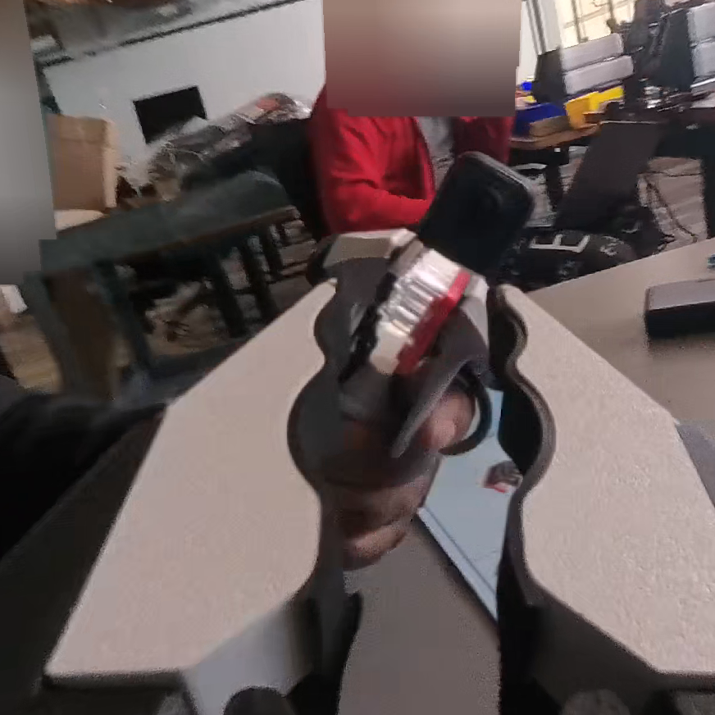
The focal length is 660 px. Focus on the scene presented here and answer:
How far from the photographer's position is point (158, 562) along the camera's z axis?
0.076 metres

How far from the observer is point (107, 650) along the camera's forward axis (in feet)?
0.223

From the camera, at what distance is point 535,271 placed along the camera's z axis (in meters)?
1.247

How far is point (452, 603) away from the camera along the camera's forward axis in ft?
0.958

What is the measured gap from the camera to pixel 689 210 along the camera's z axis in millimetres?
3552

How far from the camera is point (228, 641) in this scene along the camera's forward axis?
0.221 feet

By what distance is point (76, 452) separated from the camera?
1.274 feet

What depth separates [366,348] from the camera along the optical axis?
0.787 ft

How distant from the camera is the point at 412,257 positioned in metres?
0.169
